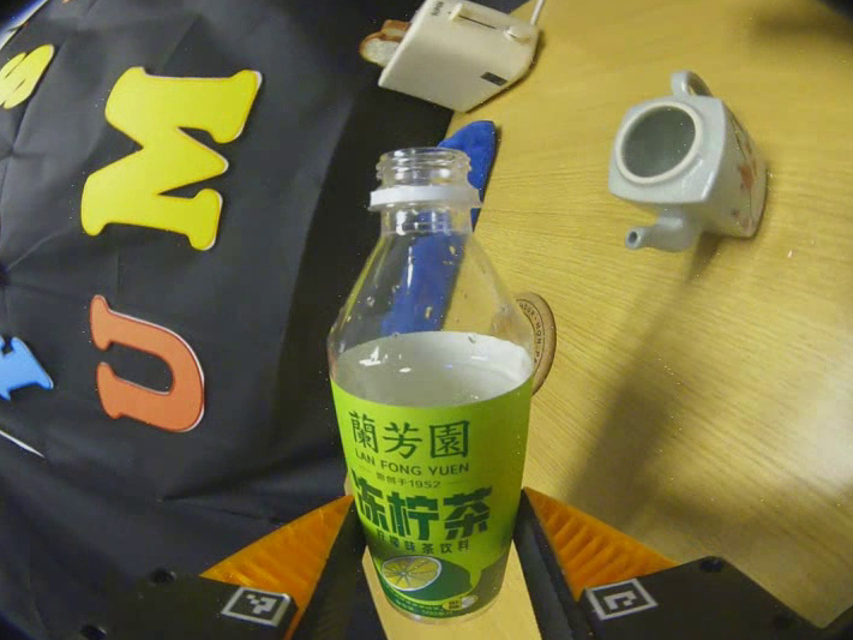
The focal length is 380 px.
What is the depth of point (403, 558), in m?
0.108
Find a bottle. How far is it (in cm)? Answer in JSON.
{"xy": [430, 342], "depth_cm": 9.3}
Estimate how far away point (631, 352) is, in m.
0.200
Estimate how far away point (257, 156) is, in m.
0.462
